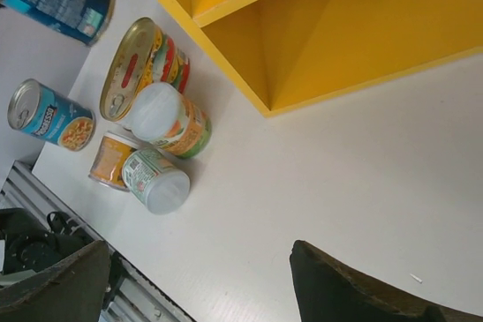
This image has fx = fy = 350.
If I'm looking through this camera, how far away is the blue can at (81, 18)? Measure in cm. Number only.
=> 41.7
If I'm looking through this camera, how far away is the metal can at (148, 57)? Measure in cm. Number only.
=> 45.0
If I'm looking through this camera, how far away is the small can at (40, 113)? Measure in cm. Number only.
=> 53.2
